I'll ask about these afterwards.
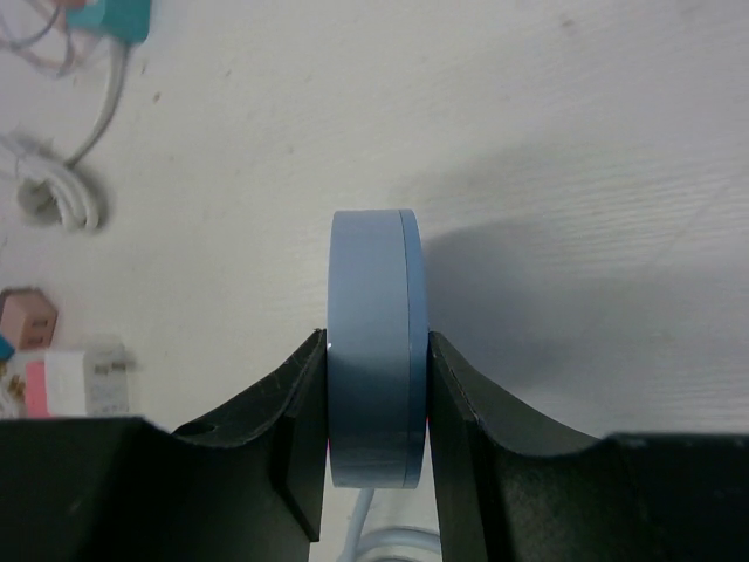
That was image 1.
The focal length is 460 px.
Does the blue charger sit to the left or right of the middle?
left
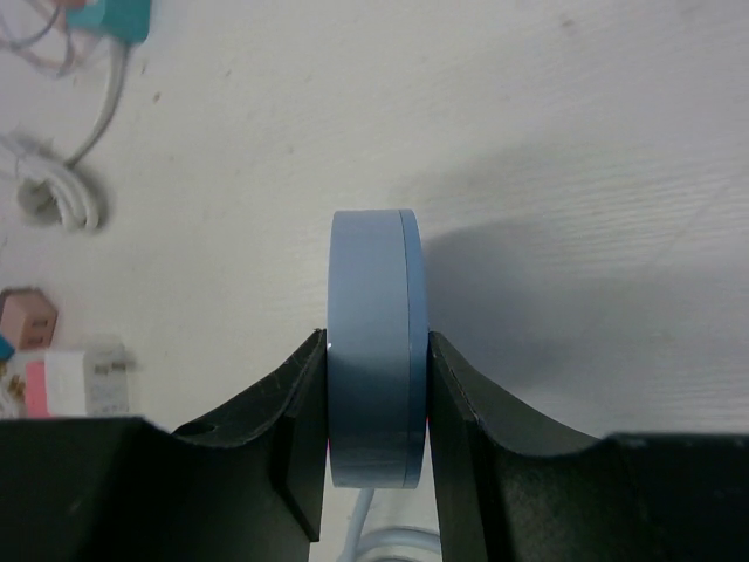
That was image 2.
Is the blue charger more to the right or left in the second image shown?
left
